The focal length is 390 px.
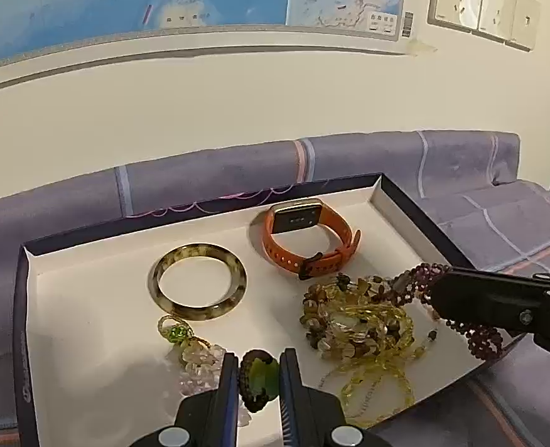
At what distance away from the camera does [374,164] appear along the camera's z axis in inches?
15.99

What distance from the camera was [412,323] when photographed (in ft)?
0.81

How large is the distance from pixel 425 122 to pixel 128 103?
1.132ft

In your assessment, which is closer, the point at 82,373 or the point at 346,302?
the point at 82,373

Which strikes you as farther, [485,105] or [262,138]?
[485,105]

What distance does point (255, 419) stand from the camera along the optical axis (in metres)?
0.18

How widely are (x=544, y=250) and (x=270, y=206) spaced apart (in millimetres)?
296

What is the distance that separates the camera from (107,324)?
0.22 meters

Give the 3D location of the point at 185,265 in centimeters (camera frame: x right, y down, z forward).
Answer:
(-6.2, 2.9, 26.1)

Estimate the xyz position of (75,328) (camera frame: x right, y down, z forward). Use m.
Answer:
(-0.125, 0.063, 0.211)

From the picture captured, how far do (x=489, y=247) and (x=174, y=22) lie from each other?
0.34 m

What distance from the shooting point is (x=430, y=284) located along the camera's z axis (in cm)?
14.5

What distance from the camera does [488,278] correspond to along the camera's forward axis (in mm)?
130

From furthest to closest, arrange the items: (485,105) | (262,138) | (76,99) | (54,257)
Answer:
(485,105) > (262,138) > (76,99) > (54,257)

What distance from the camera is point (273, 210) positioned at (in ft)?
0.94

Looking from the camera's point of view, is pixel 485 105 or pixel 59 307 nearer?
pixel 59 307

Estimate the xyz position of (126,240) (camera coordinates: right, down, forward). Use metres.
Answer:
(-0.105, 0.010, 0.259)

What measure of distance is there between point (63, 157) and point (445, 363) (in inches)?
12.84

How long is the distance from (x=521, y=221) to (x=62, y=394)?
460 mm

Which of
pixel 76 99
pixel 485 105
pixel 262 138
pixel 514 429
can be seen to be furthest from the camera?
pixel 485 105

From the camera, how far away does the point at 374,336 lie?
0.22 m

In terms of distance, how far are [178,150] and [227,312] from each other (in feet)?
0.53

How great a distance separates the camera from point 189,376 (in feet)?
0.64
